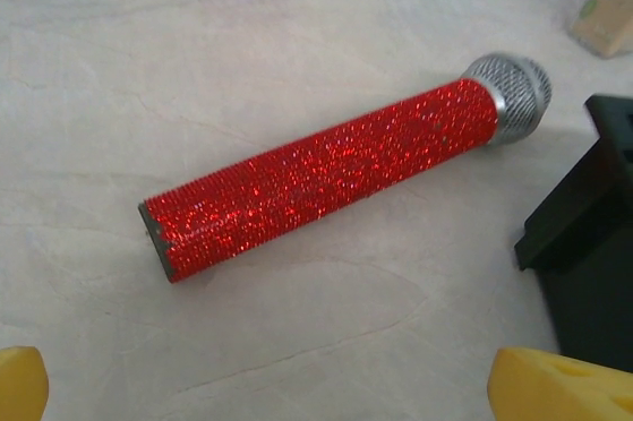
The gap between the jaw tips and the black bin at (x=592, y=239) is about 0.15 meters.
